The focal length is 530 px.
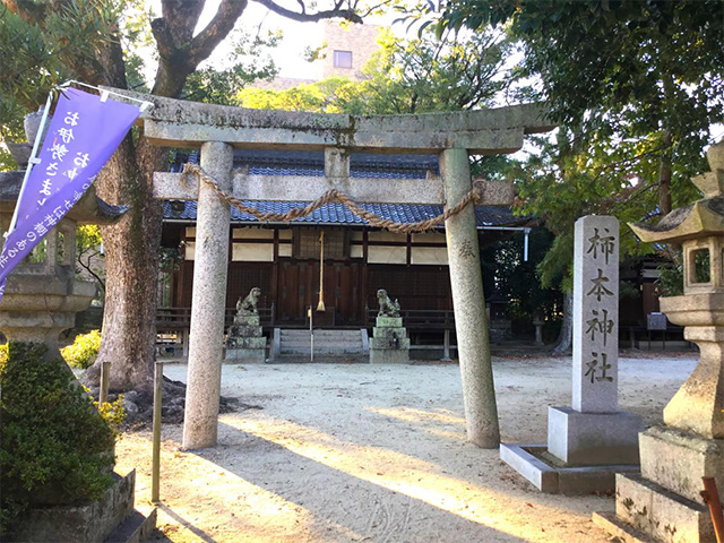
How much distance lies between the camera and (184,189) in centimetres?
605

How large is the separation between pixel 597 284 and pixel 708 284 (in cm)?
191

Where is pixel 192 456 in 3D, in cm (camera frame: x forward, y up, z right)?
(559, -194, -177)

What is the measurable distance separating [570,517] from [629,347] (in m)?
18.9

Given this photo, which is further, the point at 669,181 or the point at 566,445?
the point at 669,181

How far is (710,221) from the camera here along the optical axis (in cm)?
336

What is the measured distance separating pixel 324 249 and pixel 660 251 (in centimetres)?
1083

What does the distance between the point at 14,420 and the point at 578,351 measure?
15.5 ft

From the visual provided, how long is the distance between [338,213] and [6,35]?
12644 mm

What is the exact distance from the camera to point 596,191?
7.95m

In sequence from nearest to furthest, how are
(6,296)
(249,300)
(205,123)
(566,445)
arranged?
1. (6,296)
2. (566,445)
3. (205,123)
4. (249,300)

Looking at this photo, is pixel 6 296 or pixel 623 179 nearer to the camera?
pixel 6 296

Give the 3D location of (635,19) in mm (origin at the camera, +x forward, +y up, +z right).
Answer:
(4254, 2009, 2180)

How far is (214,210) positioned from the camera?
599 cm

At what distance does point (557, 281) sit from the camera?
20219 mm

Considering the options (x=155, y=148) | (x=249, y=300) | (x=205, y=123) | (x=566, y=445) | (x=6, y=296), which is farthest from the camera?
(x=249, y=300)

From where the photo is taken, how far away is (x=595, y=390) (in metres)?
5.19

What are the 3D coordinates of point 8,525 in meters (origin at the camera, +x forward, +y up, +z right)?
(2.77, -1.32, -1.84)

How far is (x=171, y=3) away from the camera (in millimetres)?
8414

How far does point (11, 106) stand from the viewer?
4684mm

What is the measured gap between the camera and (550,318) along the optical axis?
21.8m

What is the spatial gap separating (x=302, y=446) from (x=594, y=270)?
3.74 meters

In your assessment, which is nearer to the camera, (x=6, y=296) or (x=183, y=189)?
(x=6, y=296)
